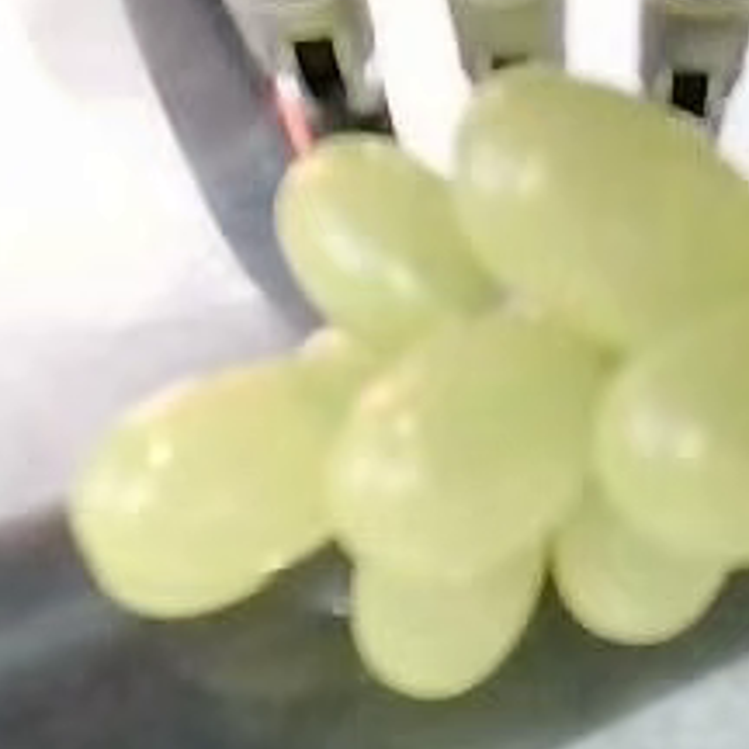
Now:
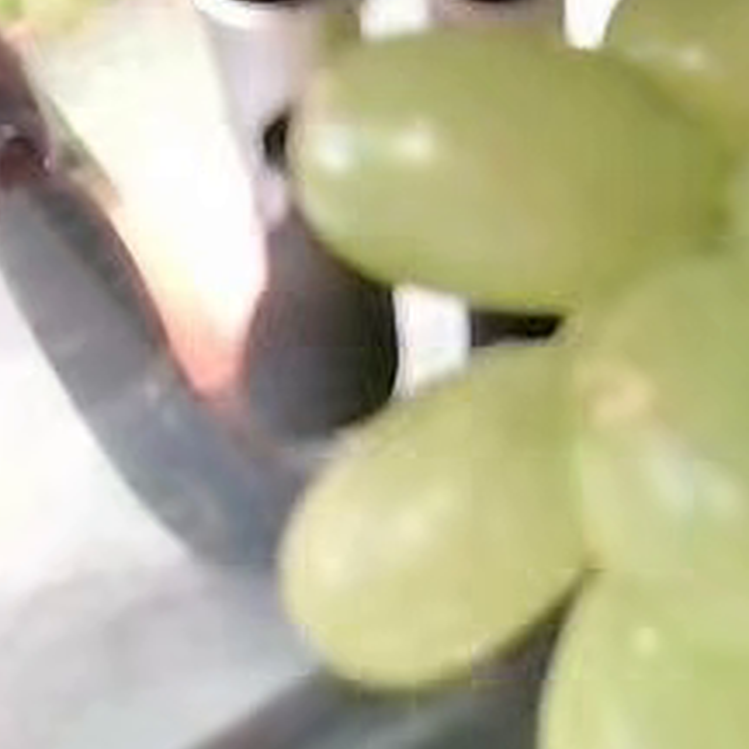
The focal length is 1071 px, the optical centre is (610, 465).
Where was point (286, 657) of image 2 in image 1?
hidden
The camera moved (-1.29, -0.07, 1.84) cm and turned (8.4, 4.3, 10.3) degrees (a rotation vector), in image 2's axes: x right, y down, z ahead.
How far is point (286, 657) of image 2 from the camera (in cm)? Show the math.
Same point in image 1: hidden, so can't triangulate
Depth ~ 14.8 cm
